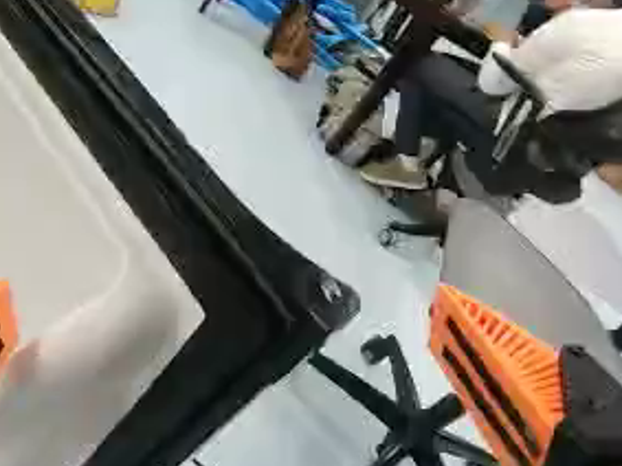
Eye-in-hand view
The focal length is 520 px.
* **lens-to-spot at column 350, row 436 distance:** 1.34 metres
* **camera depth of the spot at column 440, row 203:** 2.52 metres
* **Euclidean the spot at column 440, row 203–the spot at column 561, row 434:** 2.45 metres
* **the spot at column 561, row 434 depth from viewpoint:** 0.13 metres
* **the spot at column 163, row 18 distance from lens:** 2.53 metres
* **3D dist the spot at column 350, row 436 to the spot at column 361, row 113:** 1.45 metres
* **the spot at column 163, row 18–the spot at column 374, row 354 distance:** 1.95 metres
